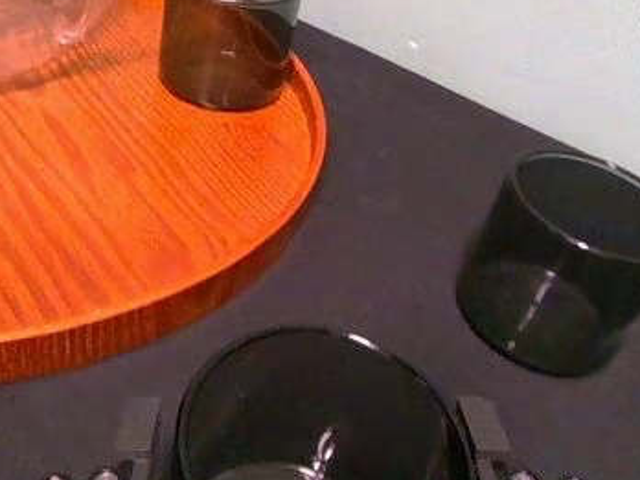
[request] Which is nearer to the camera, would you say: point (78,396) or point (631,223)?
[reply] Point (78,396)
[request] Which one's nearer, point (594,109) or point (179,377)?
[reply] Point (179,377)
[request] Work out how far point (120,201) is from the camera's viewpoint.
[reply] 29 cm
